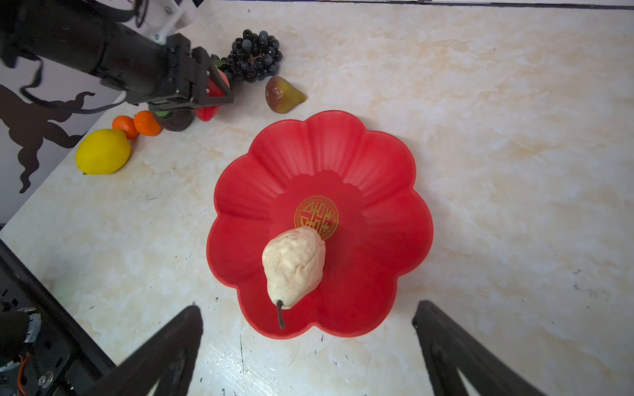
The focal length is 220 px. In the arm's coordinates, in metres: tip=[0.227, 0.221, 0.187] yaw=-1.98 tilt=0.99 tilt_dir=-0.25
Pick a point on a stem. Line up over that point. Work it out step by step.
Stem: at (282, 325)
Going straight down, the gripper lands at: (342, 320)
Error right in the picture ~ -0.046 m
Error up in the picture ~ -0.004 m
Picture right, in the arm's axes = (cos(yaw), sin(yaw)) = (cos(-1.98), sin(-1.98)) = (-0.398, -0.917)
Picture up, in the arm's axes = (-sin(yaw), cos(yaw)) = (0.917, -0.398)
Move = error right * picture right + error up * picture up = -0.046 * (-0.398, -0.917) + (-0.004) * (0.917, -0.398) = (0.015, 0.044) m
Target = tip + move = (0.227, 0.221) + (0.015, 0.044) = (0.242, 0.265) m
Distance to move = sqrt(0.015**2 + 0.044**2) = 0.046 m
Already lined up (within 0.02 m)? 0.046 >= 0.02, so no
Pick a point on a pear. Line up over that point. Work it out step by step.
Pear: at (285, 96)
Going straight down, the gripper lands at: (342, 320)
Error right in the picture ~ -0.072 m
Error up in the picture ~ 0.294 m
Picture right, in the arm's axes = (cos(yaw), sin(yaw)) = (cos(-1.98), sin(-1.98)) = (-0.398, -0.917)
Picture up, in the arm's axes = (-sin(yaw), cos(yaw)) = (0.917, -0.398)
Move = error right * picture right + error up * picture up = -0.072 * (-0.398, -0.917) + 0.294 * (0.917, -0.398) = (0.298, -0.051) m
Target = tip + move = (0.227, 0.221) + (0.298, -0.051) = (0.525, 0.170) m
Distance to move = sqrt(0.298**2 + (-0.051)**2) = 0.302 m
Already lined up (within 0.02 m)? 0.302 >= 0.02, so no
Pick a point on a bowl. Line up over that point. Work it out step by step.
Bowl: at (324, 174)
Going straight down, the gripper lands at: (342, 320)
Error right in the picture ~ -0.018 m
Error up in the picture ~ 0.175 m
Picture right, in the arm's axes = (cos(yaw), sin(yaw)) = (cos(-1.98), sin(-1.98)) = (-0.398, -0.917)
Picture up, in the arm's axes = (-sin(yaw), cos(yaw)) = (0.917, -0.398)
Move = error right * picture right + error up * picture up = -0.018 * (-0.398, -0.917) + 0.175 * (0.917, -0.398) = (0.168, -0.053) m
Target = tip + move = (0.227, 0.221) + (0.168, -0.053) = (0.395, 0.168) m
Distance to move = sqrt(0.168**2 + (-0.053)**2) = 0.176 m
Already lined up (within 0.02 m)? 0.176 >= 0.02, so no
